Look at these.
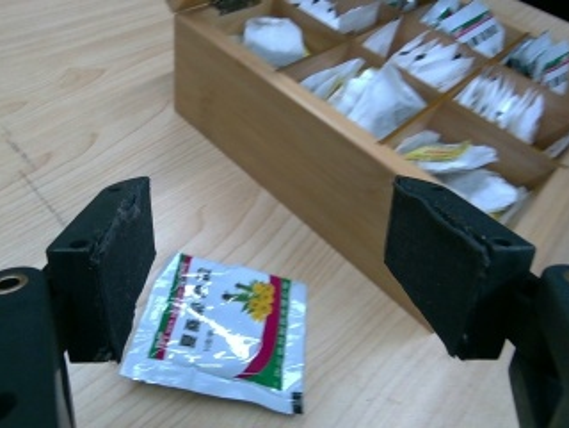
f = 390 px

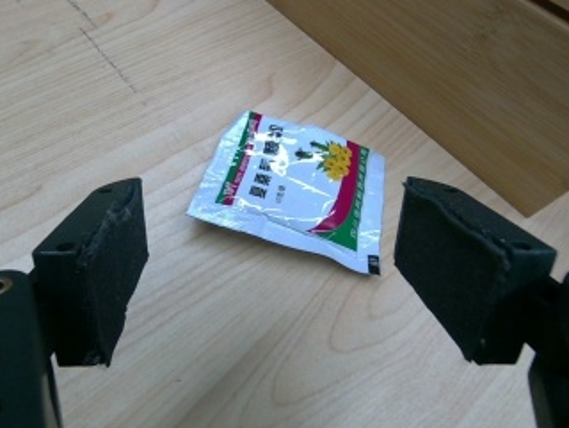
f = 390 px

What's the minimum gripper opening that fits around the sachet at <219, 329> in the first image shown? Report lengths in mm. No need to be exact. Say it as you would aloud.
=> Eighty-two millimetres.
